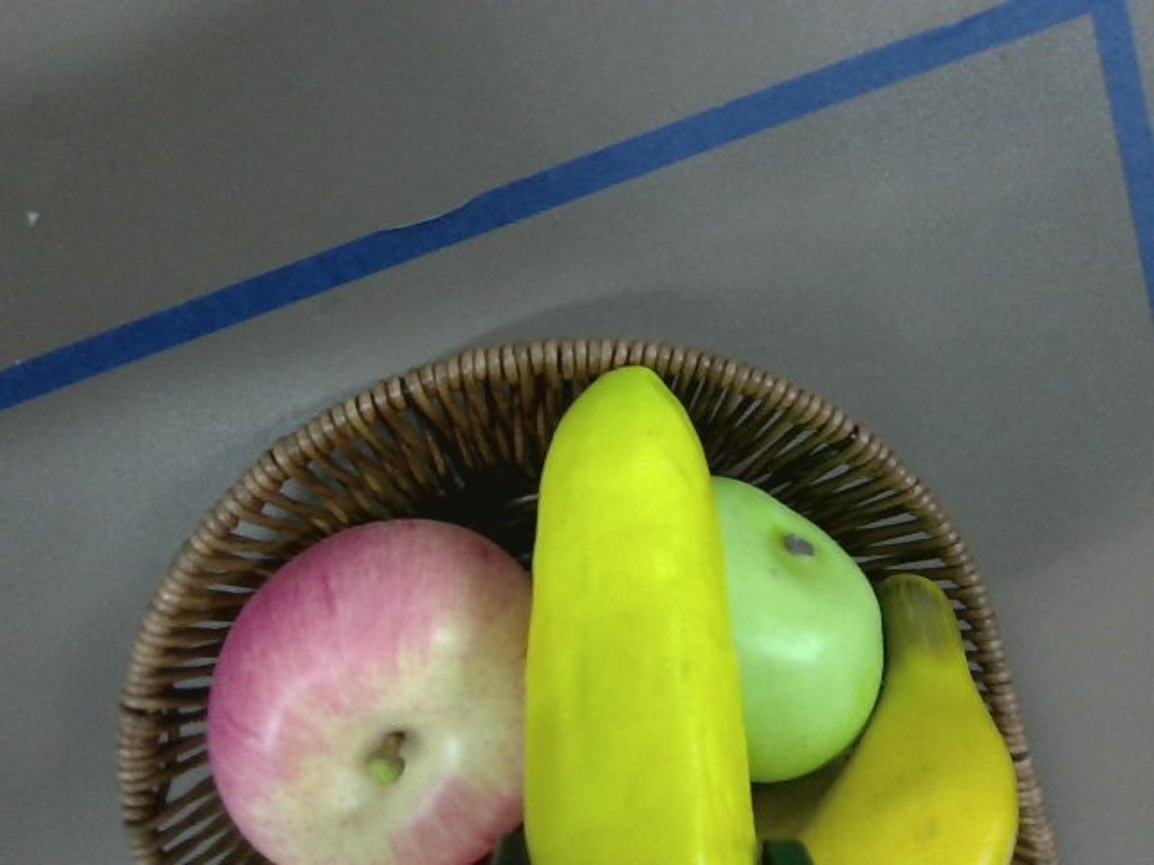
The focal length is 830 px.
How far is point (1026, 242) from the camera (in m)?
0.237
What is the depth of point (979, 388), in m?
0.246
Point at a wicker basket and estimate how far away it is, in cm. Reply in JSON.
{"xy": [273, 489], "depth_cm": 19.8}
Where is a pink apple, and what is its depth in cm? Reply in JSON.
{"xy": [363, 685], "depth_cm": 16.6}
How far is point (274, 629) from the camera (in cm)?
17.3
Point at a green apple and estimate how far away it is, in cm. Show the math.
Location: (794, 613)
Edge pixels: (791, 510), (825, 765)
Apparent size = sqrt((825 - 791)**2 + (765 - 510)**2) = 257 px
Real size ~ 5.8 cm
Depth = focal length * real size / apparent size = 830 * 5.8 / 257 = 18.7 cm
